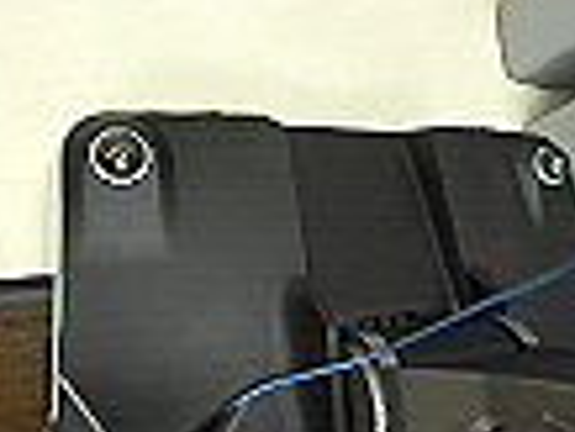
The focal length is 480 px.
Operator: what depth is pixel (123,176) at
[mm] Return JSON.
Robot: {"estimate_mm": 453}
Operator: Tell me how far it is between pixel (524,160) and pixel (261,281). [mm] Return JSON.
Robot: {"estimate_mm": 406}
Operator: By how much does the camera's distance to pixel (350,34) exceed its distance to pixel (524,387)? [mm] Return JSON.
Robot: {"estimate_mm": 671}
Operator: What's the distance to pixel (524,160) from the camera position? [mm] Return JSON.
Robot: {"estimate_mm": 627}
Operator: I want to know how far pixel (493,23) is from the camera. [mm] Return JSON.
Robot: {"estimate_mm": 1072}
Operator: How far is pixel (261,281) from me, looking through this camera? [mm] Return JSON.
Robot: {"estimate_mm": 458}
